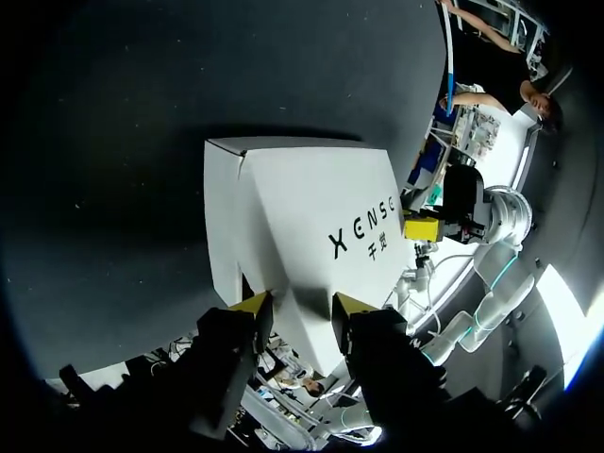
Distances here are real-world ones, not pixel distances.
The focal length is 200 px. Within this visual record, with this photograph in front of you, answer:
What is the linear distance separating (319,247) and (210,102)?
0.108m

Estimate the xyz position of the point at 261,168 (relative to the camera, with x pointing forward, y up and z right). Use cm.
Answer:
(8.9, 2.5, -2.0)

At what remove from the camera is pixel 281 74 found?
110mm

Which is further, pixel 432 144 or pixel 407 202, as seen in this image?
pixel 432 144

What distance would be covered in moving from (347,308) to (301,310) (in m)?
0.030

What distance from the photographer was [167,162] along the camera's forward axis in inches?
3.57

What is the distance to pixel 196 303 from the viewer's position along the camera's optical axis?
0.547 feet

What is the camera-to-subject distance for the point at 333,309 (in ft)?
0.364

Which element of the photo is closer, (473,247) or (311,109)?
(311,109)

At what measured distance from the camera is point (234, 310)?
8.2 centimetres

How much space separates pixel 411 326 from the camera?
123.0 cm

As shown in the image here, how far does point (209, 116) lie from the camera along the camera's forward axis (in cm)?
9.5

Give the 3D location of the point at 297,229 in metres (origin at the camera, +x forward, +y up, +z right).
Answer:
(0.104, -0.004, -0.003)

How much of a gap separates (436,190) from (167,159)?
4.569 meters

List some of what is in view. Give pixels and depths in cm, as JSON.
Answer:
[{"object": "printed lid", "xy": [322, 199], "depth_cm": 12.0}]

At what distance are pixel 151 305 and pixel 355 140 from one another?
10.99 inches

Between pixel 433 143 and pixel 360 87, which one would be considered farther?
pixel 433 143

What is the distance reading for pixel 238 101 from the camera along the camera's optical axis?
10.2 centimetres
